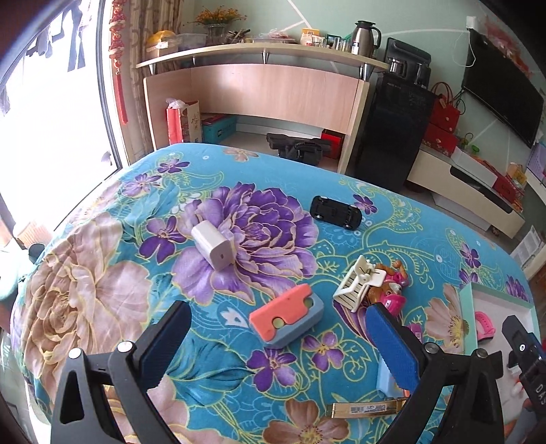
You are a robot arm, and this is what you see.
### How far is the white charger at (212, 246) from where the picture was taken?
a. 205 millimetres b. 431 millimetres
a. 205 millimetres

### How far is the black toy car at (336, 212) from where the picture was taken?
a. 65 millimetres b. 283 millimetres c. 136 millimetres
b. 283 millimetres

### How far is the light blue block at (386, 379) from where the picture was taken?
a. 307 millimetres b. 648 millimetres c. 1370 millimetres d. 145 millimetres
d. 145 millimetres

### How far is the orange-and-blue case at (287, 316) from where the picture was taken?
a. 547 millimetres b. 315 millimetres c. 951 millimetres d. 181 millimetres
d. 181 millimetres

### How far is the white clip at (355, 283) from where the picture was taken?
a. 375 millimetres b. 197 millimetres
b. 197 millimetres

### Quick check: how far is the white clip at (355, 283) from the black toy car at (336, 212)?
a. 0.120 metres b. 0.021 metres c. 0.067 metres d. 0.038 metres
a. 0.120 metres

